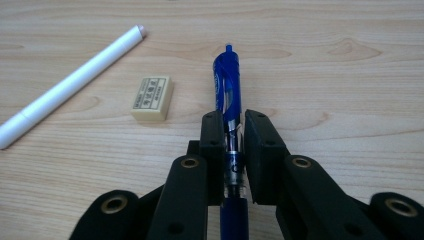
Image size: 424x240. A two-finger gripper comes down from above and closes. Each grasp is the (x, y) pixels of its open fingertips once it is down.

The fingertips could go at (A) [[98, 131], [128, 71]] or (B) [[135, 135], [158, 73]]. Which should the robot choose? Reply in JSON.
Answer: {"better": "B", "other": "misses"}

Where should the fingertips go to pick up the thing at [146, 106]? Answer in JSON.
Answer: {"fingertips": [[127, 100], [184, 103]]}

